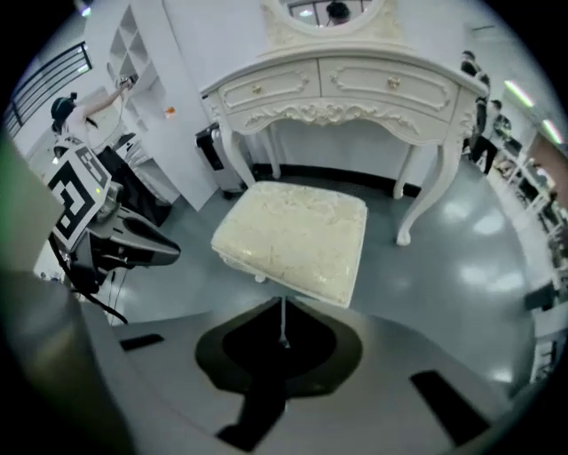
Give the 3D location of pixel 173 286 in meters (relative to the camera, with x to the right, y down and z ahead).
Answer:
(-0.794, 0.404, 0.738)

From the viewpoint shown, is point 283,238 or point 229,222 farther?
point 229,222

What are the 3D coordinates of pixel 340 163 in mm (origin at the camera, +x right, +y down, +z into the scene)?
(385, -463, 856)

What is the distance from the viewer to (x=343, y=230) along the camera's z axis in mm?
257

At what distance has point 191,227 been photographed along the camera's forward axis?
101.6 centimetres

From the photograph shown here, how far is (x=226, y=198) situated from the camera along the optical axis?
105.9cm

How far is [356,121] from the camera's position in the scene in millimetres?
591

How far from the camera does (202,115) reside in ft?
2.58

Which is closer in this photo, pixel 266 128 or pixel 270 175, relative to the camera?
pixel 266 128

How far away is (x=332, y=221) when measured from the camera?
0.890 ft

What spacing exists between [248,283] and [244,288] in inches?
1.33

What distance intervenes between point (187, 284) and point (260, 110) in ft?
3.37

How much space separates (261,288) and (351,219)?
1.854ft

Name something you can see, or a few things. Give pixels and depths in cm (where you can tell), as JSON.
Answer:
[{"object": "stool", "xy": [297, 235], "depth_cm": 26.8}, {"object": "person", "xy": [67, 115]}]

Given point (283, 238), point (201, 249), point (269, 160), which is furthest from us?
point (269, 160)

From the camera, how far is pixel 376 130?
1.882 feet

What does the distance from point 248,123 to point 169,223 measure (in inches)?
52.43

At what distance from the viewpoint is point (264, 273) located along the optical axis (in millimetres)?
247
